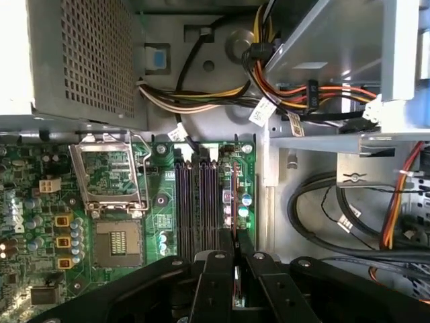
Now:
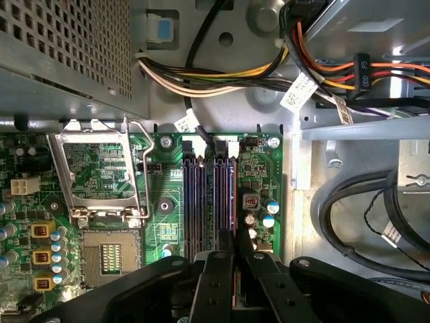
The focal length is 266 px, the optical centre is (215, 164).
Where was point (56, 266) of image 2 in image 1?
[75, 249]
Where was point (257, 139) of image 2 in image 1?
[234, 146]
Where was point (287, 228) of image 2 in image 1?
[261, 218]
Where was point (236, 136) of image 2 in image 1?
[217, 144]
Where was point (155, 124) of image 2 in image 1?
[152, 135]
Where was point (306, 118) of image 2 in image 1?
[274, 129]
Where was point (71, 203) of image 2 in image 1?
[86, 199]
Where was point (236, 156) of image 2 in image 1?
[216, 160]
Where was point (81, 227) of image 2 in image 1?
[94, 218]
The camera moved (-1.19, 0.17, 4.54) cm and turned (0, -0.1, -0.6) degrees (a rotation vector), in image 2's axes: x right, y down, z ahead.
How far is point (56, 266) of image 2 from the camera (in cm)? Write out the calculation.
In image 1: (75, 249)
Lens distortion: small
With the camera's turn undone = (75, 249) rotated by (0, 0.1, 0.6) degrees = (75, 247)
Disparity in x = 75 − 56 = 19 px
Pixels from centre = 75 − 215 = -140 px
Depth = (focal length × move right − pixels from centre × move ahead) ÷ disparity = (266 × (-1.19) − (-140) × 4.54) ÷ 19 = (-316.54 − (-635.6)) ÷ 19 = 319.06 ÷ 19 = 16.8 cm
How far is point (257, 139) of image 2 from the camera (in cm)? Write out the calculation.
In image 1: (234, 146)
Lens distortion: small
With the camera's turn undone = (234, 146) rotated by (0, 0.1, 0.6) degrees = (235, 146)
Disparity in x = 235 − 257 = -22 px
Pixels from centre = 235 − 215 = 20 px
Depth = (focal length × move right − pixels from centre × move ahead) ÷ disparity = (266 × (-1.19) − 20 × 4.54) ÷ (-22) = (-316.54 − 90.8) ÷ (-22) = -407.34 ÷ (-22) = 18.5 cm
